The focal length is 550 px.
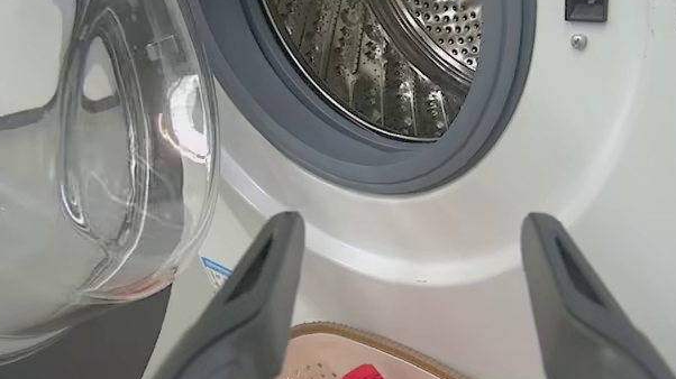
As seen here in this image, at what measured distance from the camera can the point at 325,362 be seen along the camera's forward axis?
62.2 centimetres

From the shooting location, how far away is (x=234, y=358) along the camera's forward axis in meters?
0.078

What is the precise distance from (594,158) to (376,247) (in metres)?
0.251

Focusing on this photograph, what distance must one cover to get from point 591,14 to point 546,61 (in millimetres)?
41

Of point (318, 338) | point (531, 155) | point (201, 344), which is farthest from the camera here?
point (318, 338)

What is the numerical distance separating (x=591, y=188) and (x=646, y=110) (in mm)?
65

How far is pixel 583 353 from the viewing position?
7.9 cm

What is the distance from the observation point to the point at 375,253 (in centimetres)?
54.0

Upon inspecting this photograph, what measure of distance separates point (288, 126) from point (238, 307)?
47.4cm

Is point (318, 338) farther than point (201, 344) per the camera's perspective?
Yes

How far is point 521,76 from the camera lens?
0.346m

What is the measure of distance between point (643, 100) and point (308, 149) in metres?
0.318

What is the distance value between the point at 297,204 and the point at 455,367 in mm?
229

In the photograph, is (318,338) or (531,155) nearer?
(531,155)

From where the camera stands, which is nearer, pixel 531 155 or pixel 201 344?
pixel 201 344

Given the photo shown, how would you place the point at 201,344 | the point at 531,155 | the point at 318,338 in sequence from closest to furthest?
the point at 201,344
the point at 531,155
the point at 318,338

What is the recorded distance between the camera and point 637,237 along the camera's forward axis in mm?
324

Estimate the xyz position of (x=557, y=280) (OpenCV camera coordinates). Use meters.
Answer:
(0.036, 0.015, 0.087)

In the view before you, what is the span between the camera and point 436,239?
476mm

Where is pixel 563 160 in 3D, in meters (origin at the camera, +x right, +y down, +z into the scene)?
(0.148, -0.019, 0.352)

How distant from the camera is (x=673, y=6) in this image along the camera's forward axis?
249 mm

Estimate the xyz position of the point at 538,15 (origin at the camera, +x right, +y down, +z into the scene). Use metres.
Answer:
(0.119, -0.105, 0.319)

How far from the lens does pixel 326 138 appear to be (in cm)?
54.9
